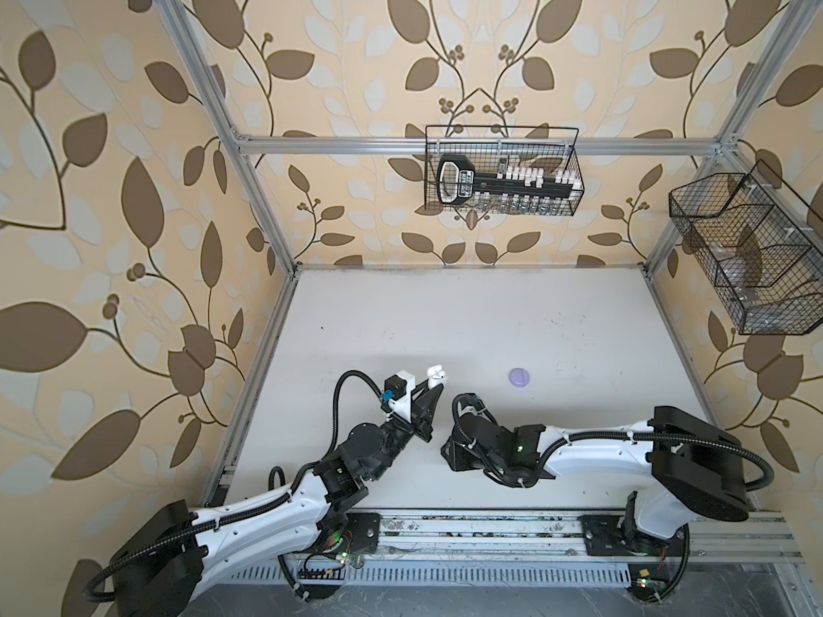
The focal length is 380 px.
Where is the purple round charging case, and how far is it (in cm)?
(520, 377), 96.4 cm
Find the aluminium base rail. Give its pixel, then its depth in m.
(403, 537), 0.763 m
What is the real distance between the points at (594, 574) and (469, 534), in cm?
24.3
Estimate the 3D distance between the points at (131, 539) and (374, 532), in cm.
40.6
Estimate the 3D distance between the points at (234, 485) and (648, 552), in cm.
82.9
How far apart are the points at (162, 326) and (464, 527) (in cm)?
71.3
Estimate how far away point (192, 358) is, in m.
0.813
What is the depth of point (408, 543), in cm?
74.7
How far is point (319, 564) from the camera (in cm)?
74.5
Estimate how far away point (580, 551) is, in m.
0.741
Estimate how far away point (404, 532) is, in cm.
76.5
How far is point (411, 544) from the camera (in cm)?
74.6
